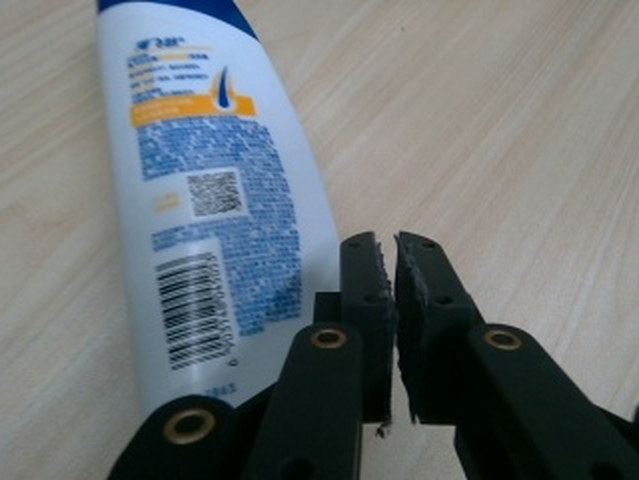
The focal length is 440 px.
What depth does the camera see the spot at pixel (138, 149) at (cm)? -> It's roughly 12.3 centimeters from the lens.
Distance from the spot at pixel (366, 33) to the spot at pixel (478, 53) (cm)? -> I get 5.3 centimeters.
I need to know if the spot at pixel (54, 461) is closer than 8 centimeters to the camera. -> No
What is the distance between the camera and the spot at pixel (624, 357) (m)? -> Somewhere near 0.145 meters.
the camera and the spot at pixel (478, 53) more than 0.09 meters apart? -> Yes
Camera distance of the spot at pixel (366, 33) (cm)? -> 19.4 centimeters or so.
